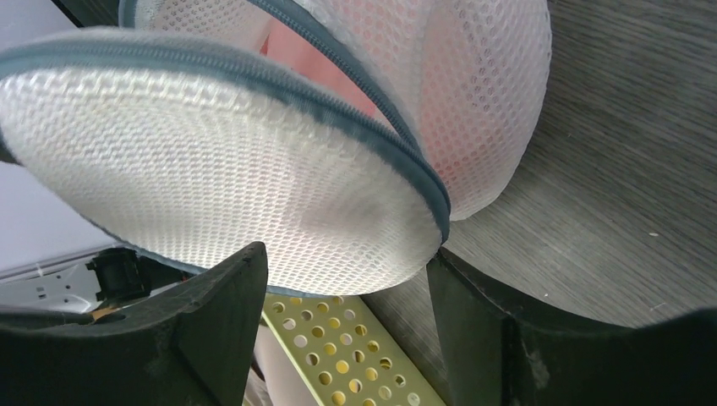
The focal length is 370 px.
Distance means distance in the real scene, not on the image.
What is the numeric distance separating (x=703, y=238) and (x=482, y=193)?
8.3cm

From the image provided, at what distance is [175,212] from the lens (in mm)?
141

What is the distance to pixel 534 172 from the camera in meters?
0.180

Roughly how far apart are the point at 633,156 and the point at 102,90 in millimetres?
189

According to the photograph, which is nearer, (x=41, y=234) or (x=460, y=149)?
(x=460, y=149)

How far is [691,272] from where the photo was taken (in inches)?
5.70

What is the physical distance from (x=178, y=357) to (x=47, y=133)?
0.085m

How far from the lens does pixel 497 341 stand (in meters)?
0.078

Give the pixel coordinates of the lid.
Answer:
[220,169]

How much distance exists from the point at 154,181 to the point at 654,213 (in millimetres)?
194

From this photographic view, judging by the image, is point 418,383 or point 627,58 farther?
point 418,383

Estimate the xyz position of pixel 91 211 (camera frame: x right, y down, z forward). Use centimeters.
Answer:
(-10.6, 0.1, 14.7)

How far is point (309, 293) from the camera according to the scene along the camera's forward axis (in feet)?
0.593

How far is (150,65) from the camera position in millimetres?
88

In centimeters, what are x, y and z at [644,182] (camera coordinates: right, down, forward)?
(12.0, -1.0, 14.9)

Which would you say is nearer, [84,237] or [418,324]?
[418,324]

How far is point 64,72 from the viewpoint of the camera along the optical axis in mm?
91

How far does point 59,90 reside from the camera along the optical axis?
0.095m
